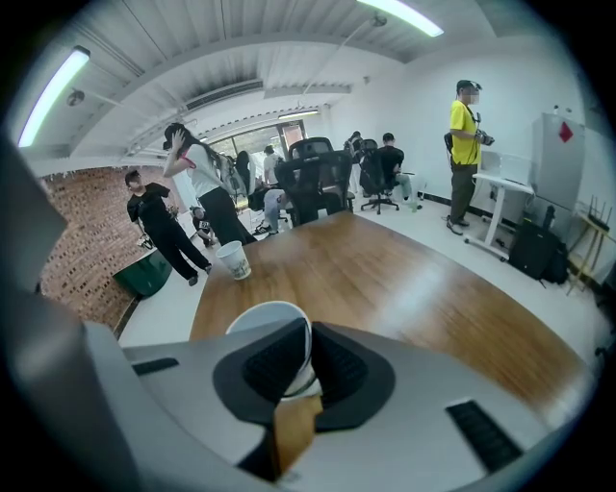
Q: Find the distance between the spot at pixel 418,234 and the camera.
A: about 154.4 cm
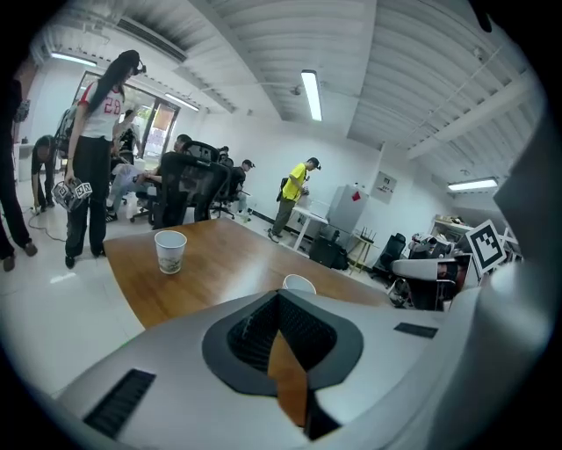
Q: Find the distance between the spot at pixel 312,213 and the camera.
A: about 229.3 cm
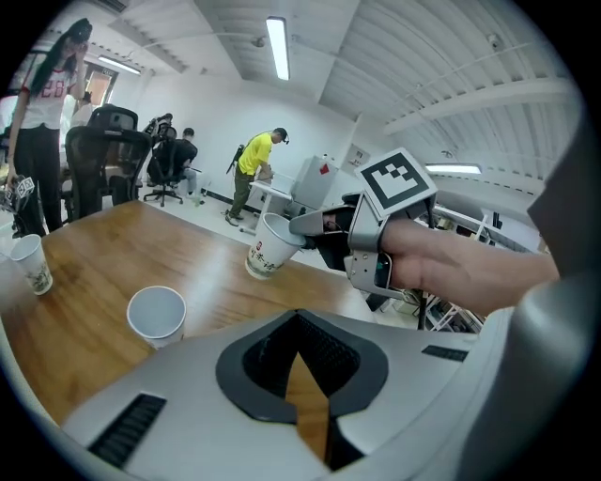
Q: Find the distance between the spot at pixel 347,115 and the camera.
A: about 237.0 cm
